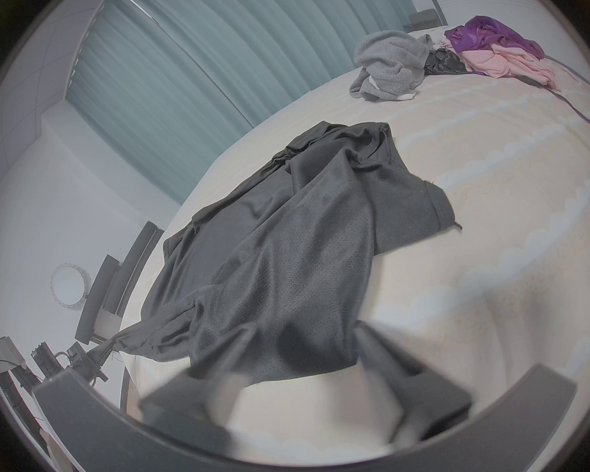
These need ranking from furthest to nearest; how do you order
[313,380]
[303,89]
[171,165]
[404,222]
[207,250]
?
[171,165]
[303,89]
[207,250]
[404,222]
[313,380]

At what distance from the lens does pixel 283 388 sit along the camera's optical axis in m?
0.086

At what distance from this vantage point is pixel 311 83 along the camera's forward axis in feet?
3.421

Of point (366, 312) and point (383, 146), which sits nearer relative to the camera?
point (366, 312)

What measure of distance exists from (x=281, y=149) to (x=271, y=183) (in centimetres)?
13.8

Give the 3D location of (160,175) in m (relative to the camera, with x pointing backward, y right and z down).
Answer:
(-1.762, -1.726, -0.772)

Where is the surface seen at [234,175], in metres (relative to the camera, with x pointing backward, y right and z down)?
(-0.444, -0.168, -0.167)

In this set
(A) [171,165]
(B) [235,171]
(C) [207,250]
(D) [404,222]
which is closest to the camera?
(D) [404,222]

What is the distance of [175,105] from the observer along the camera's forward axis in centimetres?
113.0

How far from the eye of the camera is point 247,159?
1.592 ft

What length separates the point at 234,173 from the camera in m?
0.468

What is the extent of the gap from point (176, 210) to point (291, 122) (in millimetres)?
2378

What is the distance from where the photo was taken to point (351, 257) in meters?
0.103

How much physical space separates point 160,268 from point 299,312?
0.499 meters

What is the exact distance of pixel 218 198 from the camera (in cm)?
39.9

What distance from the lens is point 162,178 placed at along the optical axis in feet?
5.876

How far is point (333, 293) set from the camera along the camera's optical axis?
97 mm

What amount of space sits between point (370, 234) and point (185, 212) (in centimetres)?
74.7

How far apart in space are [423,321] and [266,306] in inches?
3.98

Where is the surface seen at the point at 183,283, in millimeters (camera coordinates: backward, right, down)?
(-248, -187, 78)

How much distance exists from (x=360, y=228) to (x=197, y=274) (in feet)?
0.785

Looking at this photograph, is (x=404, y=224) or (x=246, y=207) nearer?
(x=404, y=224)

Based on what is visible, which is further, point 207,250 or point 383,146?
point 207,250
